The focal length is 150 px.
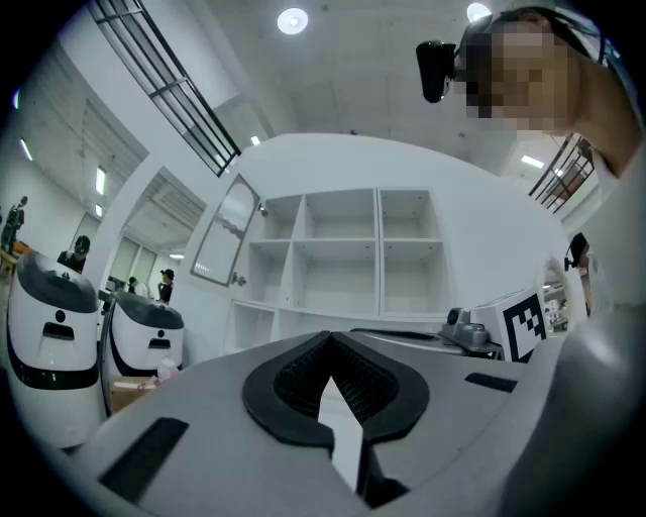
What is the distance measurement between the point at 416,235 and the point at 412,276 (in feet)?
0.823

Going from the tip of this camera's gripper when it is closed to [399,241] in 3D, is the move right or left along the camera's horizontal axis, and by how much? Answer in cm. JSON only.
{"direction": "right", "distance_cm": 28.6}

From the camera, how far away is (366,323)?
706 millimetres

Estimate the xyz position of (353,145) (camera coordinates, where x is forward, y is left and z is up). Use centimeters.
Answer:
(135.7, -27.7, 115.9)

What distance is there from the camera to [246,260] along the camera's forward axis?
771 millimetres

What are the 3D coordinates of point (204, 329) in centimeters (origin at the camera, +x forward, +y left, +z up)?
(92.0, 93.9, -55.2)

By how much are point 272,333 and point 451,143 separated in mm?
5470

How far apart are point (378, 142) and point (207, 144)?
93.91 inches

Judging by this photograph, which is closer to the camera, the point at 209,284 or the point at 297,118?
the point at 209,284

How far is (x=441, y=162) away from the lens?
1.021 metres

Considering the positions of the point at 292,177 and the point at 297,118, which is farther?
the point at 297,118

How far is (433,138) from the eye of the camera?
116.22 inches

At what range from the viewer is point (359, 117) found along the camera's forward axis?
3049mm

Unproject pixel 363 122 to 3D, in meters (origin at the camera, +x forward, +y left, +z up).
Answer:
(3.149, -0.961, 3.535)

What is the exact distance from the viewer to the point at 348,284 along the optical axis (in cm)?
80.6

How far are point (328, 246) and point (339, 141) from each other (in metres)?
1.445

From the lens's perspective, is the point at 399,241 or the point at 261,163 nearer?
the point at 399,241

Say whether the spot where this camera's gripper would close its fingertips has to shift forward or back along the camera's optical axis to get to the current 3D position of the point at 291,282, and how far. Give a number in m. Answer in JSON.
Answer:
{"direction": "forward", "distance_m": 0.590}

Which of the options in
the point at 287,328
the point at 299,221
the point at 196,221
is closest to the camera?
the point at 287,328

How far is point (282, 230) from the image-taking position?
107.3 cm

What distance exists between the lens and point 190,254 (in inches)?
18.57

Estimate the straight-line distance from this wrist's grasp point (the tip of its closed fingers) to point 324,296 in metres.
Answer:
0.719

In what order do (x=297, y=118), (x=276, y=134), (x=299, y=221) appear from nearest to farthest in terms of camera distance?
(x=299, y=221)
(x=276, y=134)
(x=297, y=118)

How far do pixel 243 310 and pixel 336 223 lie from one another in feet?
2.469

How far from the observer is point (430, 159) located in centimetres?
106.1

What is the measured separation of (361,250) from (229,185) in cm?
72.4

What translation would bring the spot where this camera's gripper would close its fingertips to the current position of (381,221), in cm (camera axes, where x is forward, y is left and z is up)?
(53.2, -23.0, 21.3)
